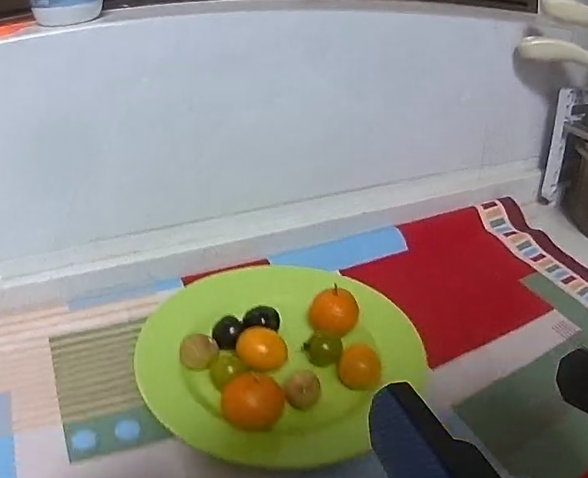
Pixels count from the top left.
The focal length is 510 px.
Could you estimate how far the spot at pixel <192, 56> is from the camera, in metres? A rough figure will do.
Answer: 0.38 metres
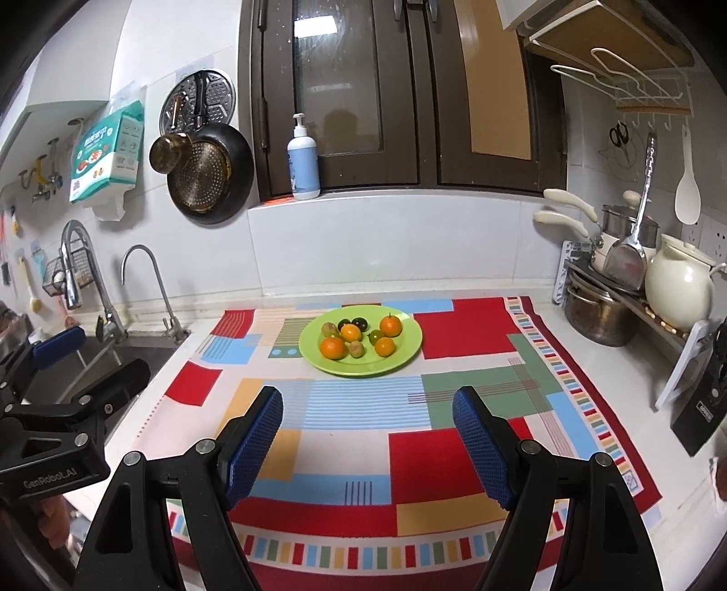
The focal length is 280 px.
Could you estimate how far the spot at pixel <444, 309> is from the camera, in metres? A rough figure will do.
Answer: 0.57 metres
